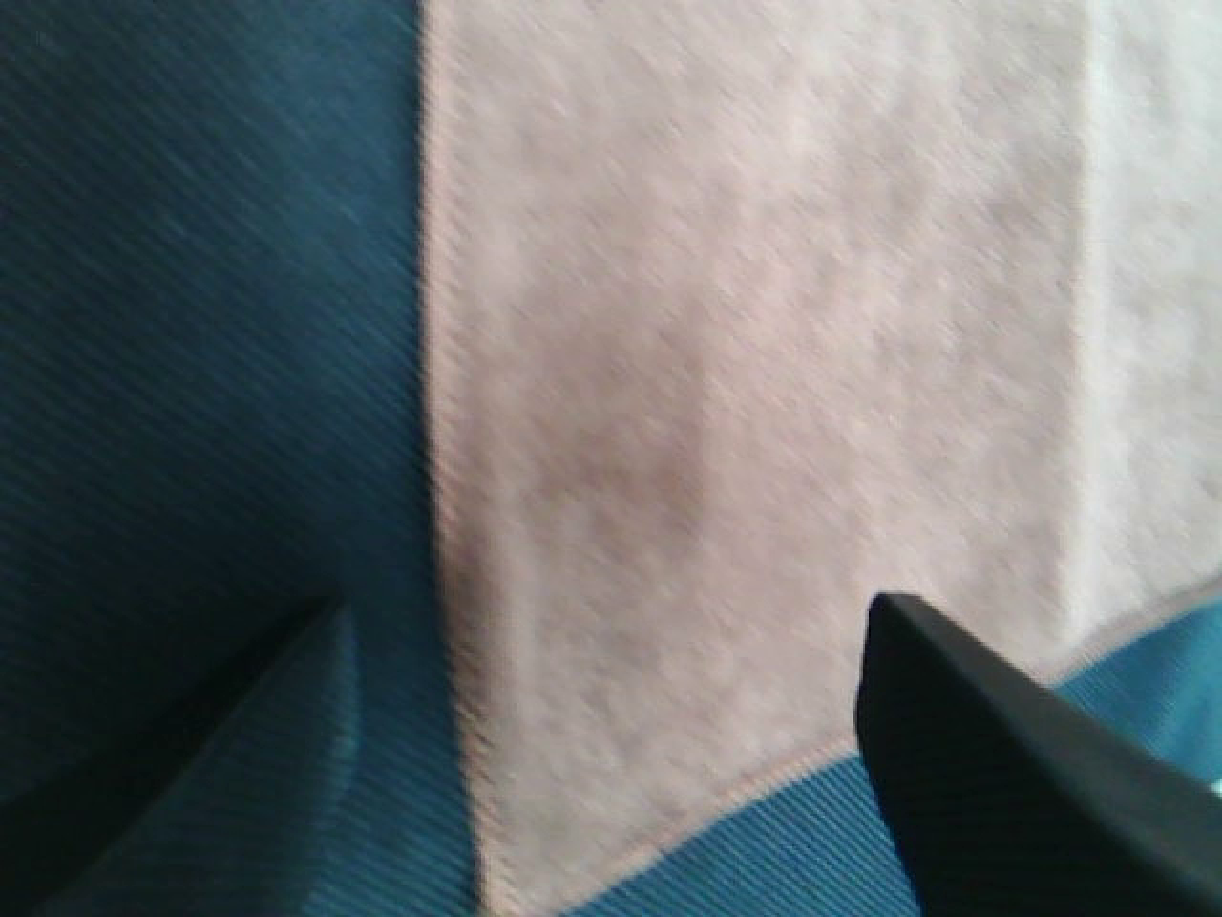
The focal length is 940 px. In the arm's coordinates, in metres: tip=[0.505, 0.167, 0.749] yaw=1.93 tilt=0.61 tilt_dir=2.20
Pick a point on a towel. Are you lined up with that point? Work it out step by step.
Towel: at (764, 383)
Spot straight below the gripper: (520, 603)
Error right in the image ~ 0.051 m
Error up in the image ~ 0.028 m
Image right, in the arm's axes = (cos(yaw), sin(yaw)) = (cos(1.93), sin(1.93)) = (-0.352, 0.936)
Image up, in the arm's axes = (-sin(yaw), cos(yaw)) = (-0.936, -0.352)
Move = error right * image right + error up * image up = 0.051 * (-0.352, 0.936) + 0.028 * (-0.936, -0.352) = (-0.044, 0.038) m
New position = tip + move = (0.505, 0.167) + (-0.044, 0.038) = (0.461, 0.205) m
Length of the move = sqrt((-0.044)**2 + 0.038**2) = 0.058 m
Lined up (within 0.02 m)? 0.058 >= 0.02, so no
